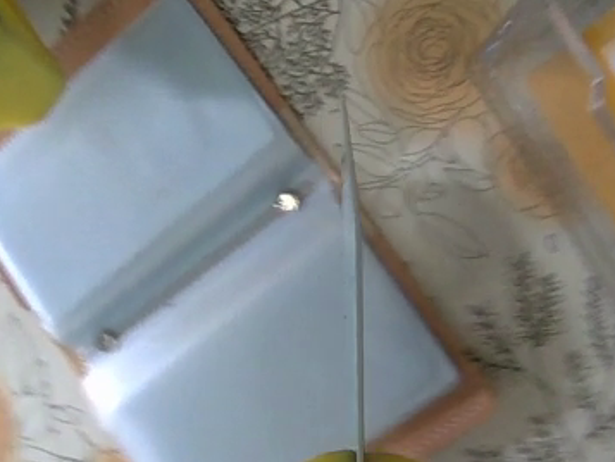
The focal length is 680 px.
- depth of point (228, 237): 18.9cm
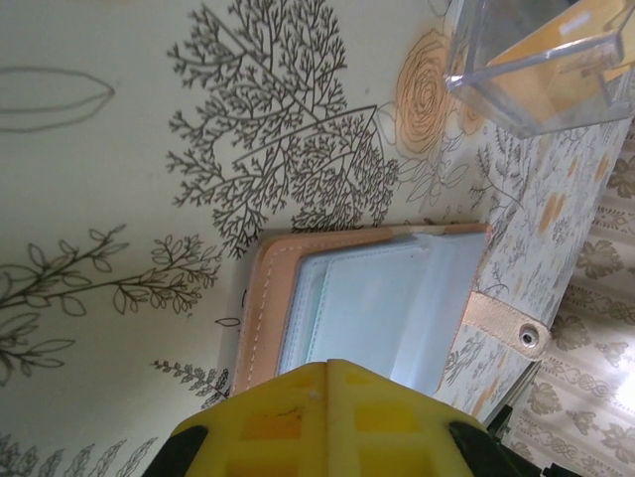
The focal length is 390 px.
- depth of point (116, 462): 8.5cm
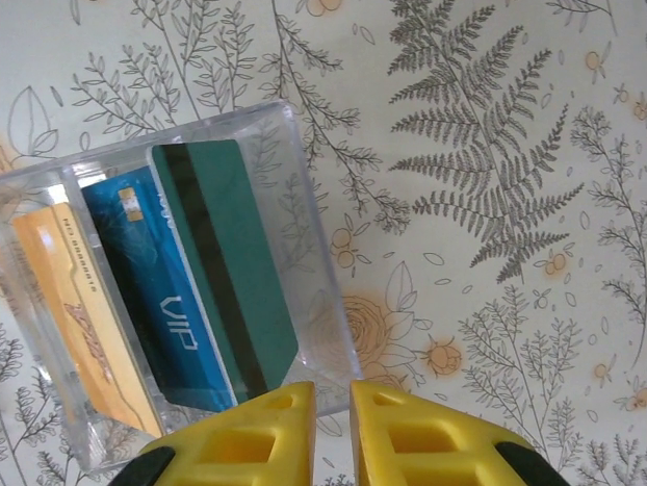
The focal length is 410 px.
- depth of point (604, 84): 21.0cm
